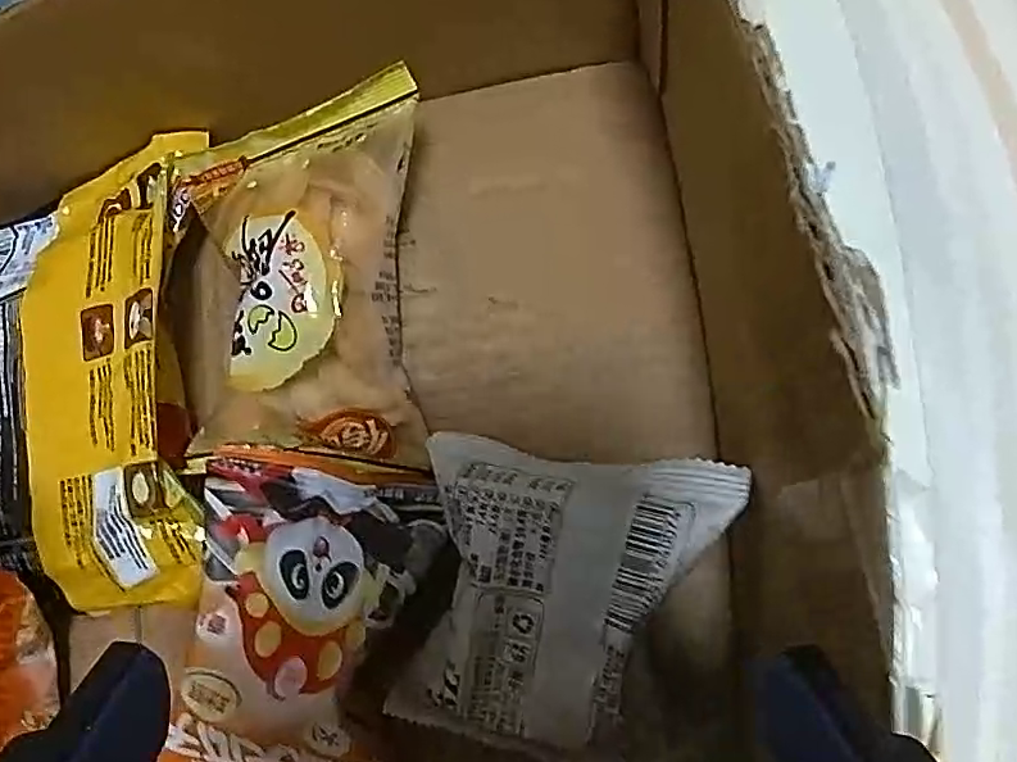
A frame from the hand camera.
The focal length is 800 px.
### Tell me how long the round yellow label is, end to end. Report lengths in centimetres.
4.8

### Estimate how far from the lens the round yellow label is. Report lengths in centimetres.
21.0

### how far the grey packet at pixel (572, 602) from the orange panda packet at pixel (303, 627)
Report lengths in centimetres.
7.4

